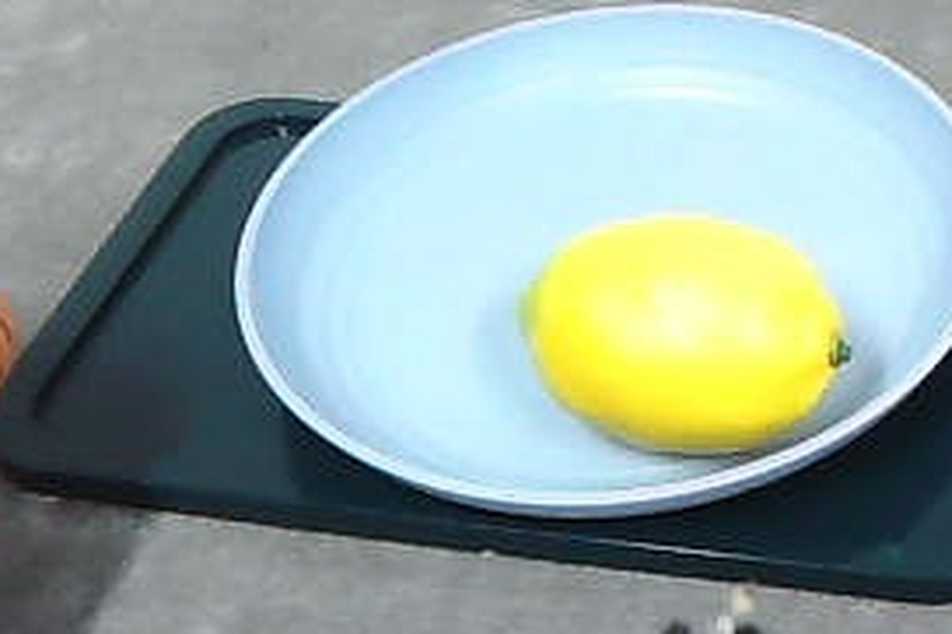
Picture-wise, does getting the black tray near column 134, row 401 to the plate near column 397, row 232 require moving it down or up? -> Up
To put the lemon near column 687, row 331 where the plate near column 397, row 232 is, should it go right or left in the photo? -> Left
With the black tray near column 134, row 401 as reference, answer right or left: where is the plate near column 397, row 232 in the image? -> Right
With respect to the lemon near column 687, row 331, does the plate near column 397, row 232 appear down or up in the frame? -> Up
